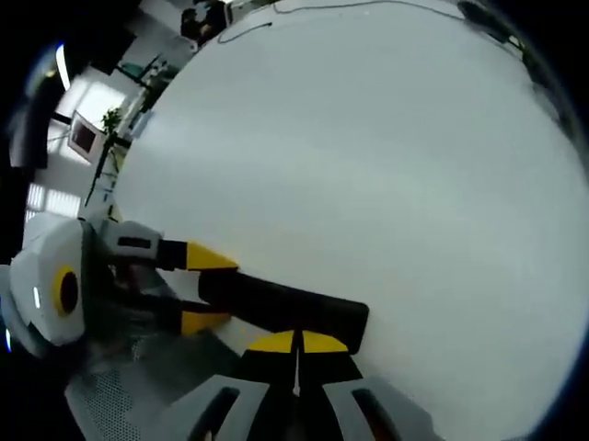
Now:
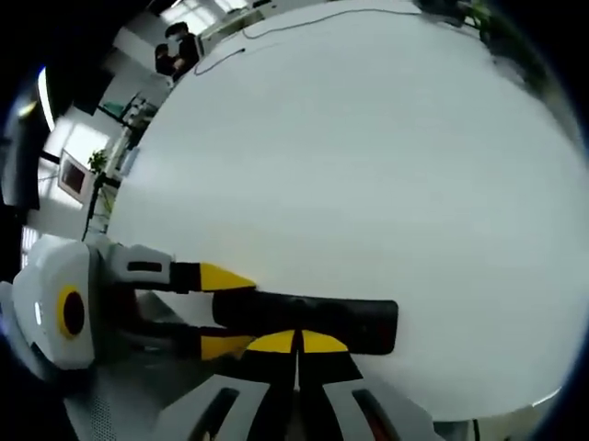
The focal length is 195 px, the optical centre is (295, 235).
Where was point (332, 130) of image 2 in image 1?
[339, 120]
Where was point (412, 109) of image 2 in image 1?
[427, 113]
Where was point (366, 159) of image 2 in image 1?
[367, 157]
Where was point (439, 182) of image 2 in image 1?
[439, 194]
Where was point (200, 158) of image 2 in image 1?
[207, 131]
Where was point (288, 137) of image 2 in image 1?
[294, 121]
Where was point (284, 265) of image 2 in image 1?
[269, 250]
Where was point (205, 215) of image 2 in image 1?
[204, 188]
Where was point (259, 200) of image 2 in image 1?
[256, 182]
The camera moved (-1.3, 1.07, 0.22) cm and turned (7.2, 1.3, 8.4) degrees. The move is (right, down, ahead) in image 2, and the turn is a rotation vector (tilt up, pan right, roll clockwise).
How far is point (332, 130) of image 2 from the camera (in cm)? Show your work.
Same point in image 1: (339, 120)
Lens distortion: too large to triangulate
Depth ≈ 16.3 cm
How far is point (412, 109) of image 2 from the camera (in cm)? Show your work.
Same point in image 1: (427, 113)
Lens distortion: too large to triangulate
Depth ≈ 13.3 cm
